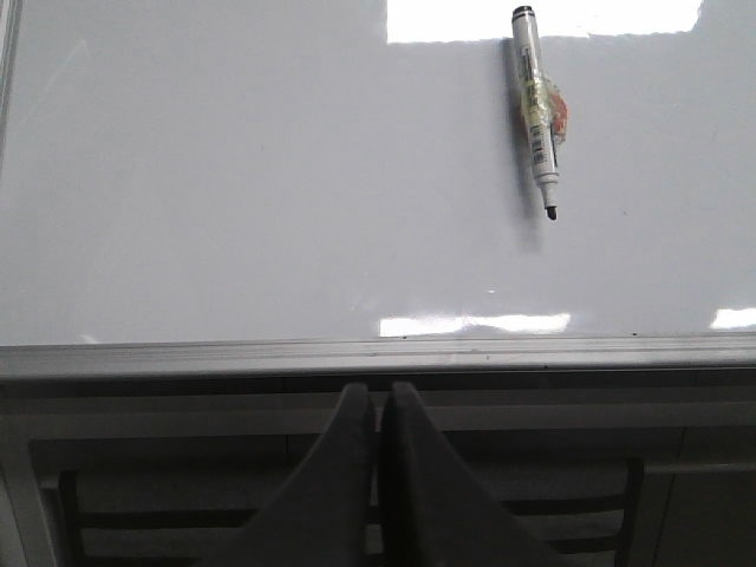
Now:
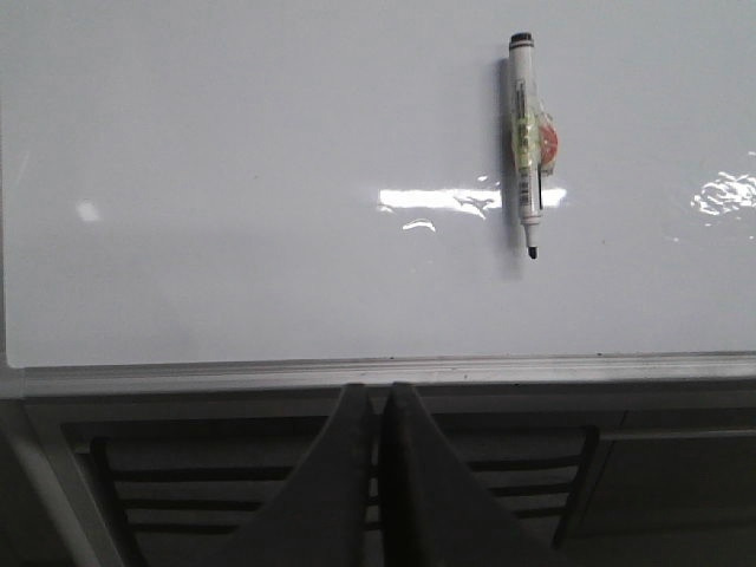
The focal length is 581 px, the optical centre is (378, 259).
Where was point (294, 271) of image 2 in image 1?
[298, 242]
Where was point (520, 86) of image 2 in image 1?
[525, 51]
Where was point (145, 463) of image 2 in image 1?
[119, 501]
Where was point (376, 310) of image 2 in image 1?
[385, 284]
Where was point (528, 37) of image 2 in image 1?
[529, 8]
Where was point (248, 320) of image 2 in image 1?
[247, 296]
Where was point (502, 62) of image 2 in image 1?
[506, 41]
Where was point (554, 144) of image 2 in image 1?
[564, 111]
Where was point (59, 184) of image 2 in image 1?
[59, 154]
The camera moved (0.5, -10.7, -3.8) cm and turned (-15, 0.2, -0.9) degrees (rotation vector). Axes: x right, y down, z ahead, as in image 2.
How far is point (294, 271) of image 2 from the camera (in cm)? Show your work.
Match in image 1: (298, 242)
Lens distortion: small
Without the rotation = (298, 242) rotated by (15, -0.2, 0.9) degrees = (294, 84)
Parallax in y = 84 - 271 = -187 px
Pixels from centre = 84 - 259 = -175 px
Depth = (focal length · move down - pixels from centre · move ahead) / parallax = (581 · (-10.7) - (-175) · (-3.8)) / (-187) = (-6216.7 - 665) / (-187) = -6881.7 / (-187) = 36.8 cm
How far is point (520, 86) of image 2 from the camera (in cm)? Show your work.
Match in image 1: (525, 51)
Lens distortion: small
Without the rotation = (525, 51) rotated by (15, -0.2, 0.9) degrees = (549, -140)
Parallax in y = -140 - 86 = -226 px
Pixels from centre = -140 - 259 = -399 px
Depth = (focal length · move down - pixels from centre · move ahead) / parallax = (581 · (-10.7) - (-399) · (-3.8)) / (-226) = (-6216.7 - 1516.2) / (-226) = -7732.9 / (-226) = 34.2 cm
